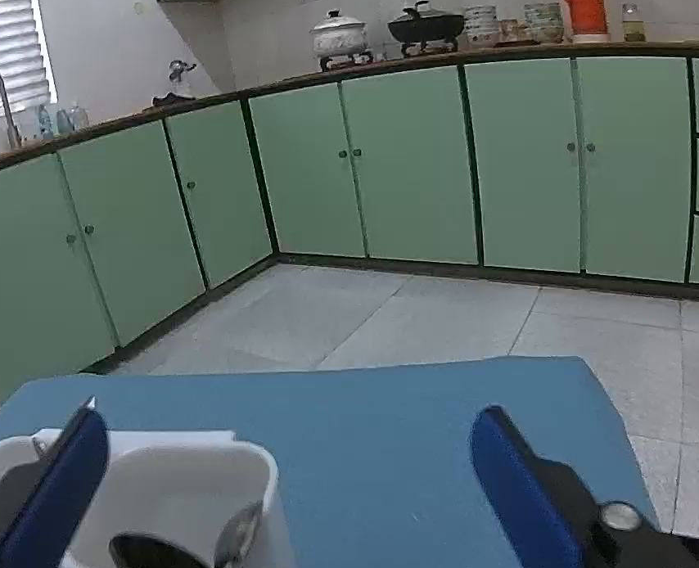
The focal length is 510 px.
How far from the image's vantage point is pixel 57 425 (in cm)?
40.7

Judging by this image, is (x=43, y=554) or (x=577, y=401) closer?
(x=43, y=554)

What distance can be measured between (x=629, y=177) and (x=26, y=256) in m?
1.812

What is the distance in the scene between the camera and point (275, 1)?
7.434 feet

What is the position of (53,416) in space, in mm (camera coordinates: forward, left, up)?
(419, 287, -132)

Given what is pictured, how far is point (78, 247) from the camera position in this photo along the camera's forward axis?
4.610 feet

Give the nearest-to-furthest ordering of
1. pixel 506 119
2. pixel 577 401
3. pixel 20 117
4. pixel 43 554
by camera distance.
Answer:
pixel 43 554 → pixel 577 401 → pixel 506 119 → pixel 20 117

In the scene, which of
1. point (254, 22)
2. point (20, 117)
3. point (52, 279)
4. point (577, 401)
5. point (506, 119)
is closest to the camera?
point (577, 401)

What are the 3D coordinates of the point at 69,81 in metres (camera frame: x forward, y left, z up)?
(1.796, 1.185, 0.885)

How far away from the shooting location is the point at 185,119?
1.734 meters

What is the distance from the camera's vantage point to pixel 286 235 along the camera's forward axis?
2.181 m

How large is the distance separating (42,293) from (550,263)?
1.624 m

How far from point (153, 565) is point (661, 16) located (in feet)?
6.963

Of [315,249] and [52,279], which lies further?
[315,249]

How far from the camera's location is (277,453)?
35.4 centimetres

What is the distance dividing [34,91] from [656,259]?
2.388 meters

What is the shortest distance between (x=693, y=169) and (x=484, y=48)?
748 millimetres

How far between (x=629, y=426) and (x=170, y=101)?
188.3 cm

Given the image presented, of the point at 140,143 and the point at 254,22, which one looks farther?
the point at 254,22

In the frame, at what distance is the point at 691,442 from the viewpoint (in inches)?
34.11

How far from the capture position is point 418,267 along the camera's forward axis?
189.6 cm

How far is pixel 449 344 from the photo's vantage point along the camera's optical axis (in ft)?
4.660

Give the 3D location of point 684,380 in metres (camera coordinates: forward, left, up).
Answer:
(1.049, -0.855, -0.237)
